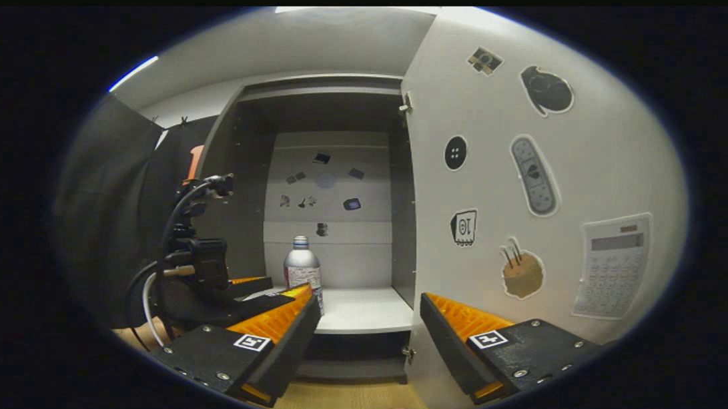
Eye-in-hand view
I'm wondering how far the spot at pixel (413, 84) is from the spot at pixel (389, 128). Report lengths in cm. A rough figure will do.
31 centimeters
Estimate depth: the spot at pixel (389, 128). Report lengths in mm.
616 millimeters
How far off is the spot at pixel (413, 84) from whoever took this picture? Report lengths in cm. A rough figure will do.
31 centimeters
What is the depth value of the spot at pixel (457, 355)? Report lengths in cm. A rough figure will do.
6 centimeters
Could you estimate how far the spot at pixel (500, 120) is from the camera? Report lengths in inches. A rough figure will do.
5 inches
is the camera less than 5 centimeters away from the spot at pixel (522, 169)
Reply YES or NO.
NO
